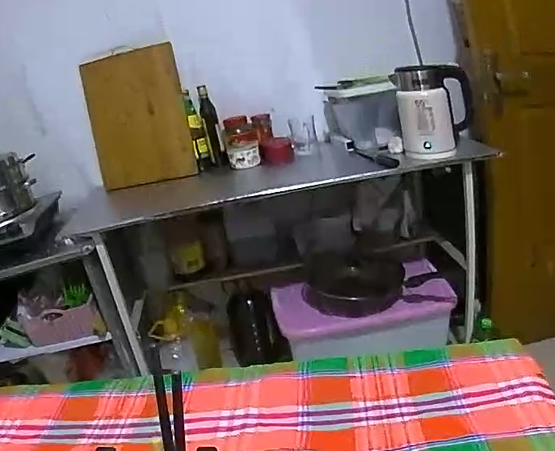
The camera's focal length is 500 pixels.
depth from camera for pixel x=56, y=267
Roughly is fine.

roughly 50 in

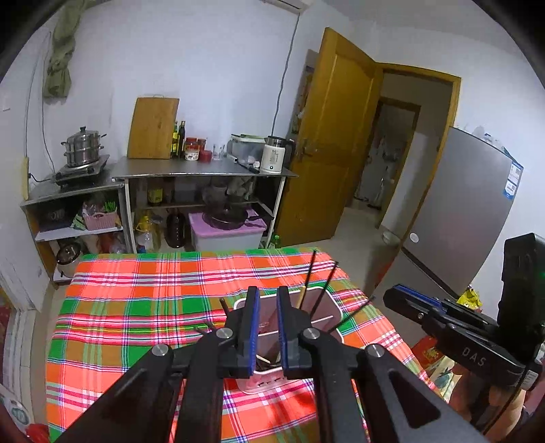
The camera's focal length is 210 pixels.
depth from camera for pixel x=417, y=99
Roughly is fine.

roughly 74 in

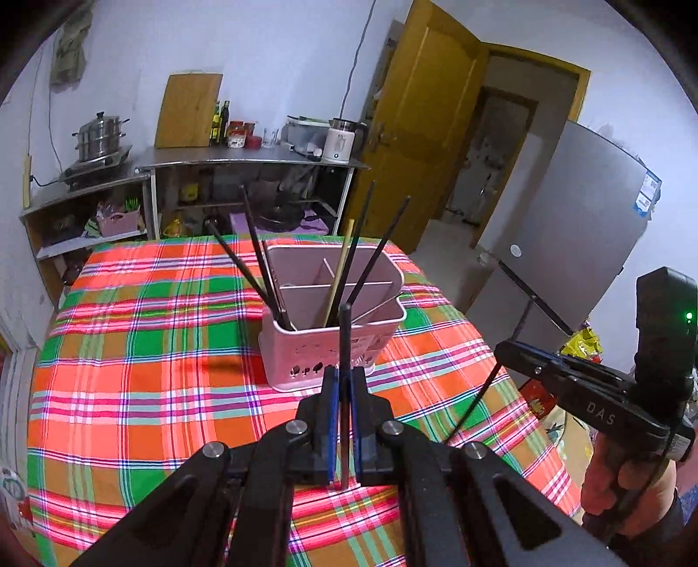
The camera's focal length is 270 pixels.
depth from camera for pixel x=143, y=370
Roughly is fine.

roughly 10 in

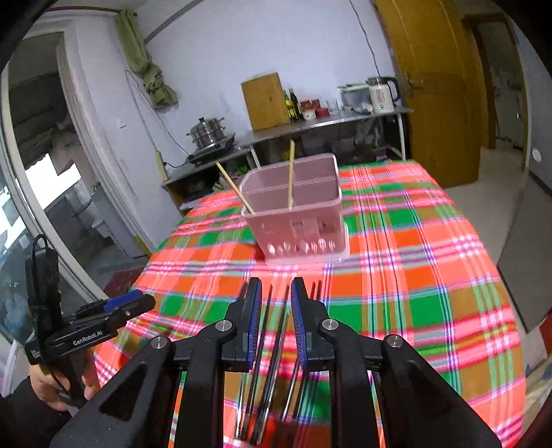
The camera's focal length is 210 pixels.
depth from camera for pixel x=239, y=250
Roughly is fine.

roughly 17 in

